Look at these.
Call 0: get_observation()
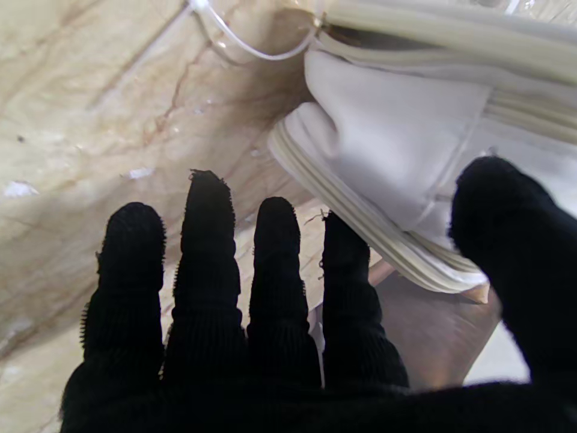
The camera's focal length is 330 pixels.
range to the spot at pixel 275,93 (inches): 7.2
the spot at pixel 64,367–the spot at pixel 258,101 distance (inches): 7.9
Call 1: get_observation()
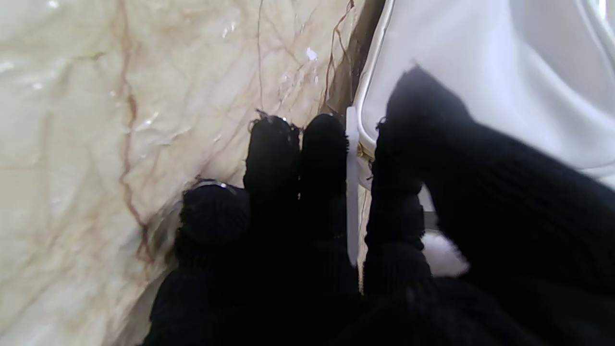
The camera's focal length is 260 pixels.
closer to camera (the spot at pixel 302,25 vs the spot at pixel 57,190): spot at pixel 57,190
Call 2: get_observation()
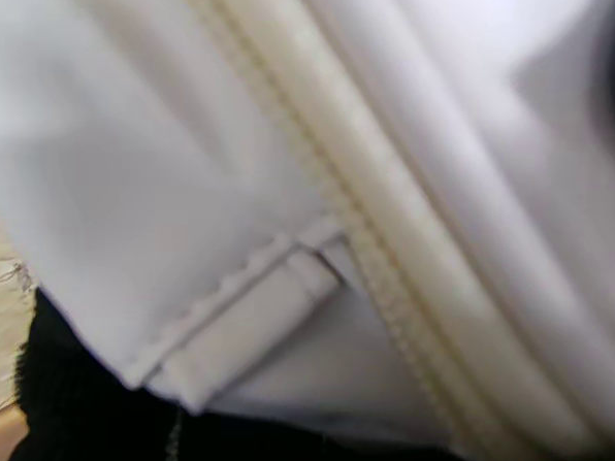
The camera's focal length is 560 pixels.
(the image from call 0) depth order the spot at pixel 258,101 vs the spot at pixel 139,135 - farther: spot at pixel 258,101
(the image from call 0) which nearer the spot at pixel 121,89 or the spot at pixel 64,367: spot at pixel 121,89
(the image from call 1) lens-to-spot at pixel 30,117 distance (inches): 2.4
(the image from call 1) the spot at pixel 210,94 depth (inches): 4.1
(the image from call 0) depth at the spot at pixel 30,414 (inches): 7.7
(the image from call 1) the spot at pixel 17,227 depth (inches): 2.4
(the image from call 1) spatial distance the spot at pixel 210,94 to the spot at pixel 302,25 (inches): 3.1
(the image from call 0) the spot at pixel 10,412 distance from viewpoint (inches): 7.2
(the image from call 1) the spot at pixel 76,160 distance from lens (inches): 2.7
